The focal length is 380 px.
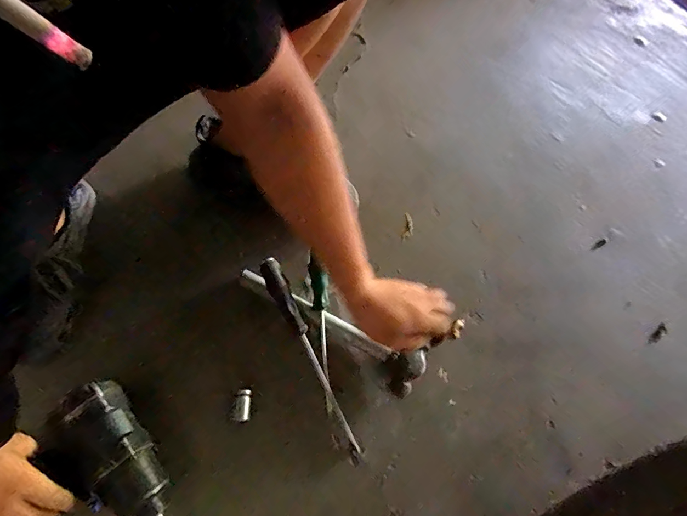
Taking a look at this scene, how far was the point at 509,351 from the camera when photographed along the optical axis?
0.584 meters

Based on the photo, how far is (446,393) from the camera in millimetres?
555

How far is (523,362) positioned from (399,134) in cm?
45.9

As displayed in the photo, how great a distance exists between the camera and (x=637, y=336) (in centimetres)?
61.3

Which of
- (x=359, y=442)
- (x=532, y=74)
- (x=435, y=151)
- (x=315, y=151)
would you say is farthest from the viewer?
(x=532, y=74)

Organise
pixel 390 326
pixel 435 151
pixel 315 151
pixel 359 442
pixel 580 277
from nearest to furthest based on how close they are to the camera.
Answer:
pixel 315 151 < pixel 390 326 < pixel 359 442 < pixel 580 277 < pixel 435 151

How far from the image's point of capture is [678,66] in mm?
835

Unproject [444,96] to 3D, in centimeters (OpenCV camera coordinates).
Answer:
(21.6, -34.6, 80.4)

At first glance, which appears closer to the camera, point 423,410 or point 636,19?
point 423,410

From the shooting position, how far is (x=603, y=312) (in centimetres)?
62.8

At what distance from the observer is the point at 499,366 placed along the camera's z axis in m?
0.577

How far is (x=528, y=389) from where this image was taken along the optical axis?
56.5cm

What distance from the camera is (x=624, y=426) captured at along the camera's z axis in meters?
0.540

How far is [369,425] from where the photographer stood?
20.95 inches

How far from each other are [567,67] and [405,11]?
38.1 centimetres

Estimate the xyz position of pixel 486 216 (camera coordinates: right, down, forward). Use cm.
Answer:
(25.7, -7.4, 67.5)

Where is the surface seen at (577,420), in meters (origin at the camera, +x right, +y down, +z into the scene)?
(0.338, 0.234, 0.546)

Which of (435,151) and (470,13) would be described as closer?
(435,151)

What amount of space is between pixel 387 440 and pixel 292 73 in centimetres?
47.5

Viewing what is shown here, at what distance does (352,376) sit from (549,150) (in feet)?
1.924

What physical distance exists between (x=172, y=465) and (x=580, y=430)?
562mm

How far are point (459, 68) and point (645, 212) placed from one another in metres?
0.471

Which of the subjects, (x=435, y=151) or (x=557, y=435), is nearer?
(x=557, y=435)
